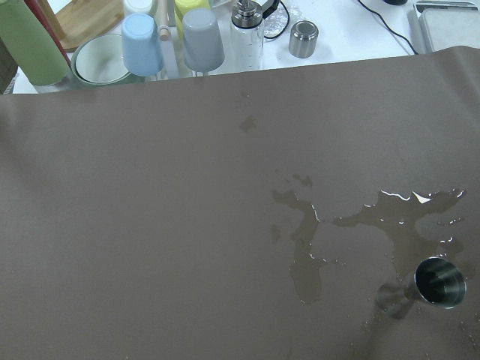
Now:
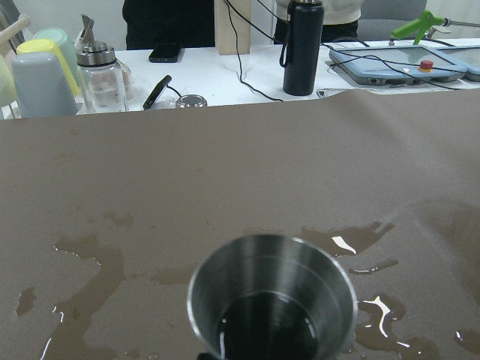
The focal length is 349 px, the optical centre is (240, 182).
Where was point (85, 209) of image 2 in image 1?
[279, 171]
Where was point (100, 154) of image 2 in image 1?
[270, 120]
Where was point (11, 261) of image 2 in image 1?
[253, 207]
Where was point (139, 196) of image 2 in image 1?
[309, 162]
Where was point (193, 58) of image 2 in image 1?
out of view
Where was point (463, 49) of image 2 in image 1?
out of view
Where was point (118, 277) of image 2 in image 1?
[316, 222]
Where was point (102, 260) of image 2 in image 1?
[303, 210]
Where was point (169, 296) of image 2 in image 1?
[346, 235]
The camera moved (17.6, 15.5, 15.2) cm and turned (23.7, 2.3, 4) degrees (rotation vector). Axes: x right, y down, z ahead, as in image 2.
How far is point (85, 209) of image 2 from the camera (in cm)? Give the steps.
In image 1: (279, 171)
Lens distortion: small
Without the rotation = (279, 171) rotated by (-23.7, -2.3, -4) degrees = (272, 319)
Shift in x = 272 - 85 = 187 px
Pixels from centre = 272 - 240 = 32 px
Depth = (focal length * move right - pixels from centre * move ahead) / shift = (349 * 17.6 - 32 * 15.2) / 187 = (6142.4 - 486.4) / 187 = 5656 / 187 = 30.2 cm
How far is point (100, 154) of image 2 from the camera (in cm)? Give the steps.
In image 1: (270, 120)
Lens distortion: small
Without the rotation = (270, 120) rotated by (-23.7, -2.3, -4) degrees = (257, 265)
Shift in x = 257 - 100 = 157 px
Pixels from centre = 257 - 240 = 17 px
Depth = (focal length * move right - pixels from centre * move ahead) / shift = (349 * 17.6 - 17 * 15.2) / 157 = (6142.4 - 258.4) / 157 = 5884 / 157 = 37.5 cm
